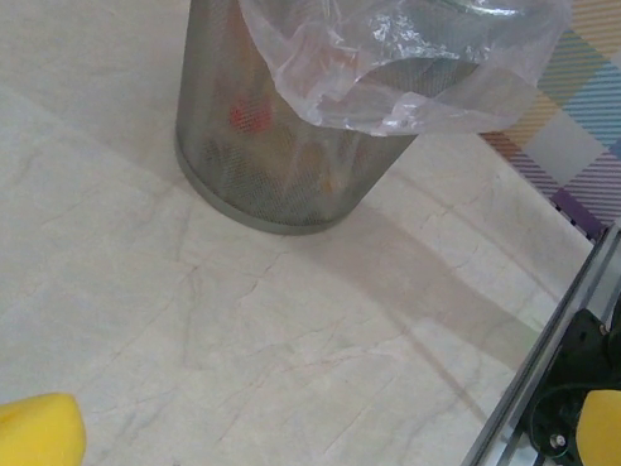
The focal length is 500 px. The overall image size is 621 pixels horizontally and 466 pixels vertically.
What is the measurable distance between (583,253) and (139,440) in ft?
1.945

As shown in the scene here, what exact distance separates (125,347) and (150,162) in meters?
0.186

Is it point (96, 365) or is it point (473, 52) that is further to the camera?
point (96, 365)

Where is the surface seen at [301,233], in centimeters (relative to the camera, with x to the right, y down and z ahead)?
(-0.9, 0.0, 49.4)

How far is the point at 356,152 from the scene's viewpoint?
1.301 feet

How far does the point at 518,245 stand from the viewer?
0.615 metres

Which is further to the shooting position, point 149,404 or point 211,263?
point 211,263

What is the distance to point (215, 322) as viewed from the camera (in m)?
0.415

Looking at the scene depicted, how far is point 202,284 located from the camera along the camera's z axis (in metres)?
0.430

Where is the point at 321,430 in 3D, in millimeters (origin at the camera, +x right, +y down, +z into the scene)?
(9, 158, 397)

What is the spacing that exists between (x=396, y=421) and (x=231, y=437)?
0.145m

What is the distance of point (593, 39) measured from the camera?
63.9 cm

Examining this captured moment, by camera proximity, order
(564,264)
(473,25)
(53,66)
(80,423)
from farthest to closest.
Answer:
1. (564,264)
2. (53,66)
3. (473,25)
4. (80,423)

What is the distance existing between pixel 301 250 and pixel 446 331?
0.169 metres

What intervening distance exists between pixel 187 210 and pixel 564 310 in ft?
1.474

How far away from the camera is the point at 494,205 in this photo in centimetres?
64.3

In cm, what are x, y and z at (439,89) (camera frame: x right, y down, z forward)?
(8.4, -9.4, 31.9)

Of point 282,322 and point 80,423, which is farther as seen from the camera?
point 282,322

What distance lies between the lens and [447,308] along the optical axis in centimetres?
51.5

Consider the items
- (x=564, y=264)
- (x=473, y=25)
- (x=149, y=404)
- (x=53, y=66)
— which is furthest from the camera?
(x=564, y=264)

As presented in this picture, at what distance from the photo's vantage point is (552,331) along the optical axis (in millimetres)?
554

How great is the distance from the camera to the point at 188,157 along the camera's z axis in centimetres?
46.7

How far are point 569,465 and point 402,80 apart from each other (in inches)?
15.38
